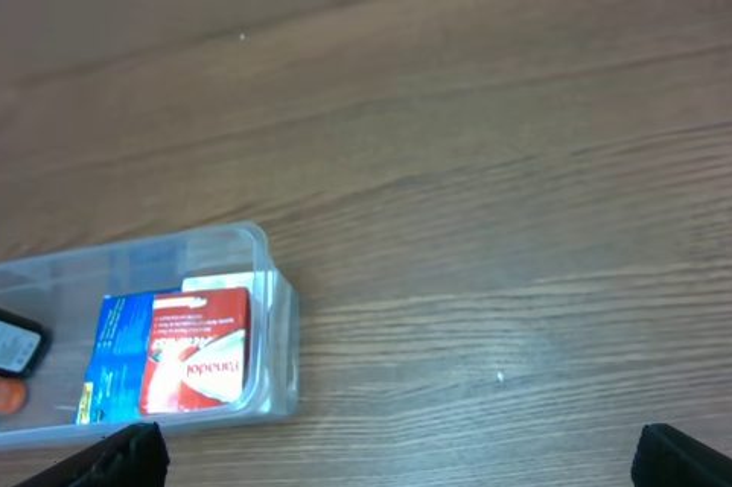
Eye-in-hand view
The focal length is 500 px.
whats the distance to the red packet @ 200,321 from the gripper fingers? Around 29.4 centimetres, I'd say.
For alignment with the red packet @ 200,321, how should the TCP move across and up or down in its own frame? The gripper should go 14.0 centimetres left and 10.9 centimetres down.
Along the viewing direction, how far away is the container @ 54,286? The depth is 40.9 centimetres.
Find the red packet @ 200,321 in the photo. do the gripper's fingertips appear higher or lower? In the photo, the gripper's fingertips appear lower than the red packet @ 200,321.
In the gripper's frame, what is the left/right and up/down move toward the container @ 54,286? The alignment correction needed for the container @ 54,286 in the gripper's frame is 28.5 centimetres left and 11.0 centimetres down.
